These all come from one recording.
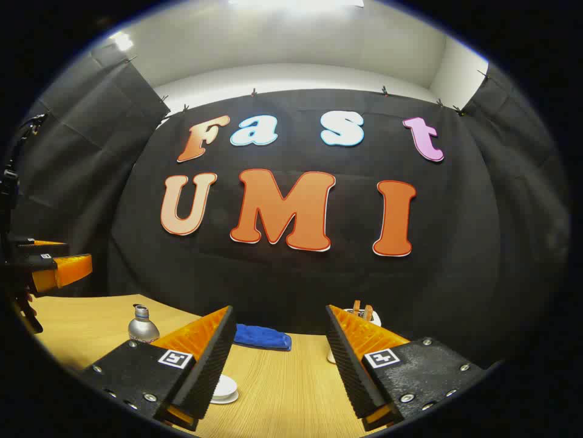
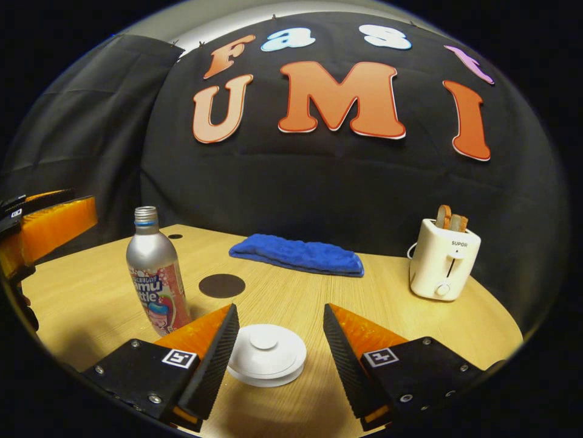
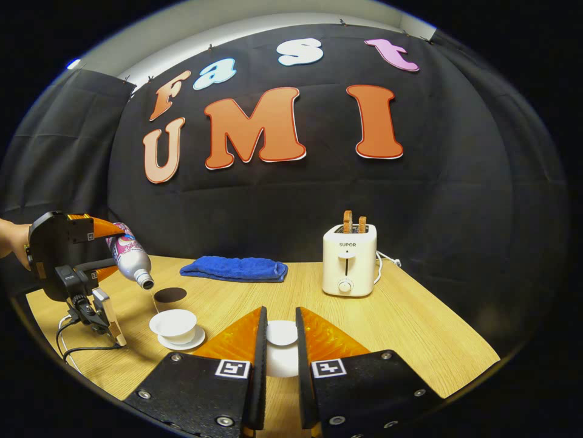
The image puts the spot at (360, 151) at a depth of 0.517 meters.
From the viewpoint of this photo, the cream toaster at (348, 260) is 0.385 meters away.
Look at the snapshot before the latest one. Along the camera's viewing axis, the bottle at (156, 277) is 0.152 meters out.
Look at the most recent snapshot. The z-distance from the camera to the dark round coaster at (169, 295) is 0.409 meters.
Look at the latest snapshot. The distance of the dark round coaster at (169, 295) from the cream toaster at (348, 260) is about 0.468 meters.
